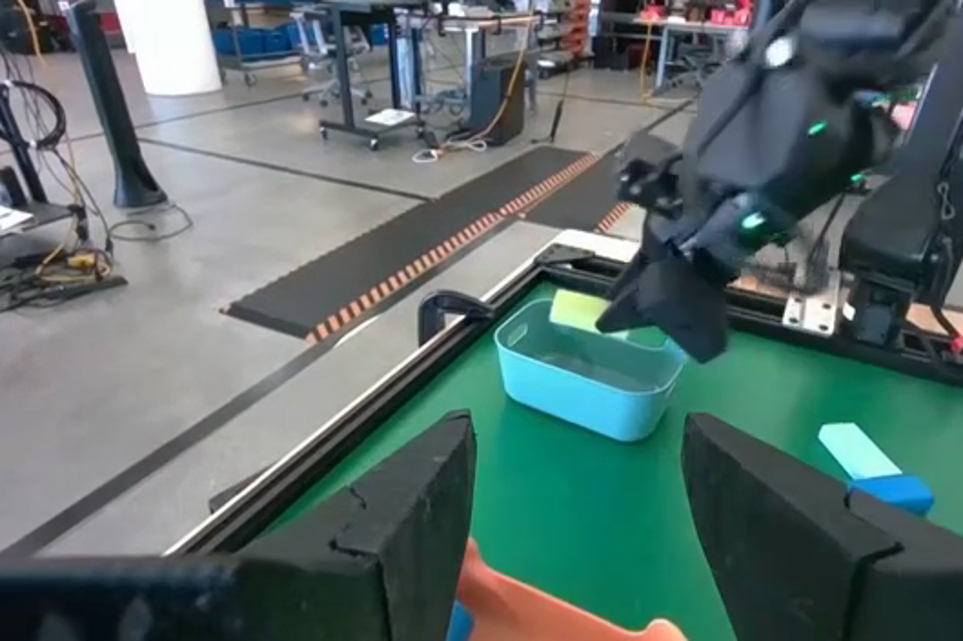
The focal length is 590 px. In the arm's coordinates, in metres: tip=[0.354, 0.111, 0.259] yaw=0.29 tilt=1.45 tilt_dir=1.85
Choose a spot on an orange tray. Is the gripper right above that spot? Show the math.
Orange tray: at (528, 625)
Spot straight below the gripper: below the picture
Error right in the picture ≈ 0.002 m
Error up in the picture ≈ 0.128 m
Picture right, in the arm's axes = (cos(yaw), sin(yaw)) = (cos(0.29), sin(0.29)) = (0.958, 0.286)
Picture up, in the arm's axes = (-sin(yaw), cos(yaw)) = (-0.286, 0.958)
Move = error right * picture right + error up * picture up = 0.002 * (0.958, 0.286) + 0.128 * (-0.286, 0.958) = (-0.035, 0.123) m
Goal = tip + move = (0.354, 0.111) + (-0.035, 0.123) = (0.319, 0.234) m
Length of the move = sqrt((-0.035)^2 + 0.123^2) = 0.128 m
Lined up (within 0.02 m)? 0.128 >= 0.02, so no
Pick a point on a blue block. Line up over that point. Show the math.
Blue block: at (900, 490)
Spot straight below the gripper: below the picture
Error right in the picture ≈ 0.272 m
Error up in the picture ≈ 0.239 m
Picture right, in the arm's axes = (cos(yaw), sin(yaw)) = (cos(0.29), sin(0.29)) = (0.958, 0.286)
Picture up, in the arm's axes = (-sin(yaw), cos(yaw)) = (-0.286, 0.958)
Move = error right * picture right + error up * picture up = 0.272 * (0.958, 0.286) + 0.239 * (-0.286, 0.958) = (0.192, 0.307) m
Goal = tip + move = (0.354, 0.111) + (0.192, 0.307) = (0.546, 0.418) m
Length of the move = sqrt(0.192^2 + 0.307^2) = 0.362 m
Lined up before the move (within 0.02 m)? 0.362 >= 0.02, so no
